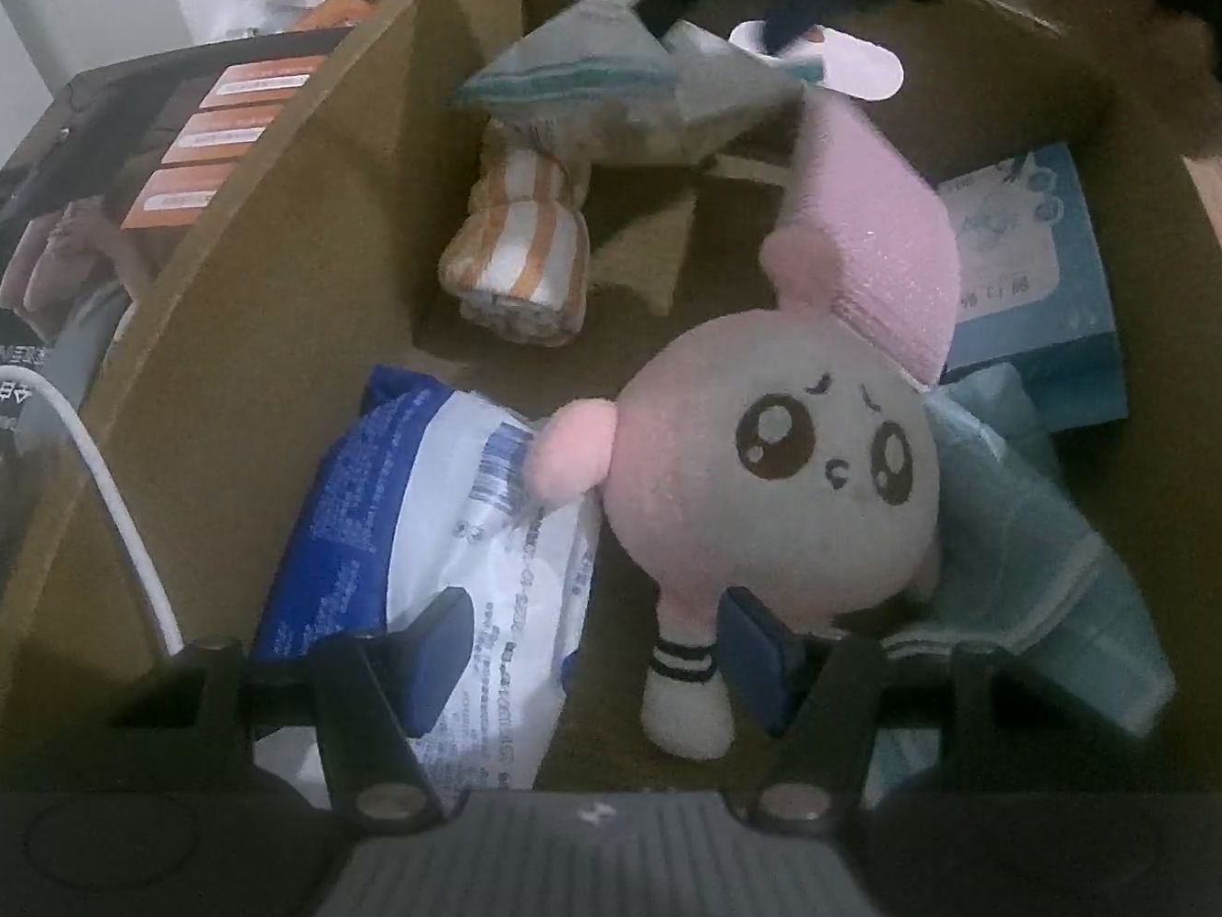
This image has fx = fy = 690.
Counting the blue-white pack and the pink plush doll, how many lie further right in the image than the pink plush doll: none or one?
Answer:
none
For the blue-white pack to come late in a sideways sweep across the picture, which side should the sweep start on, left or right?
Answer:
right
